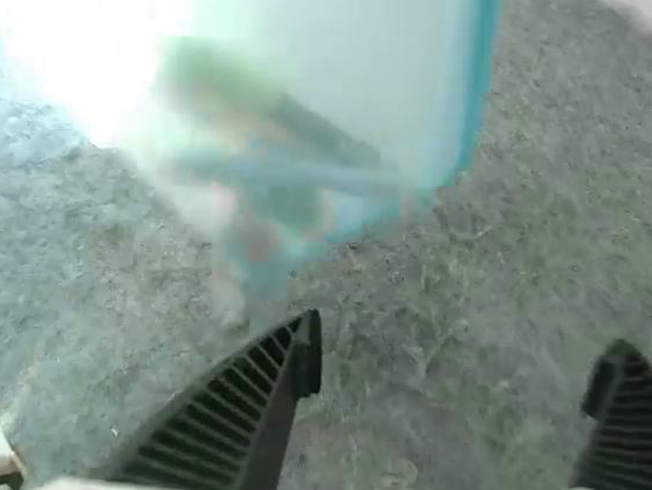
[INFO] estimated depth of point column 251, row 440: 9.3 centimetres.
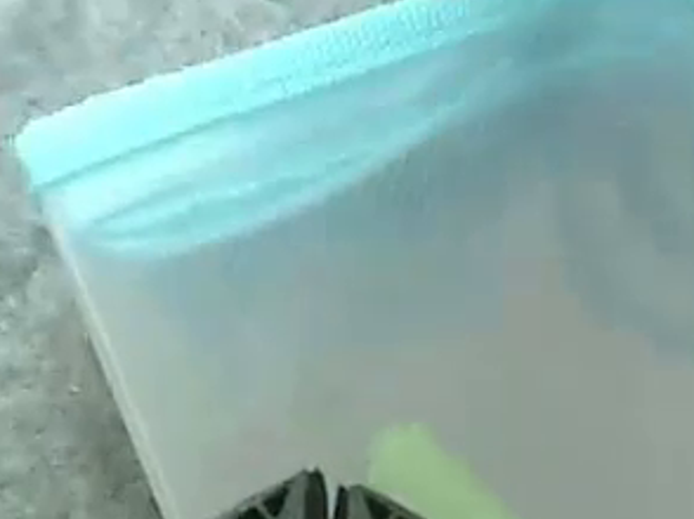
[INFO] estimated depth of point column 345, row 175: 19.3 centimetres.
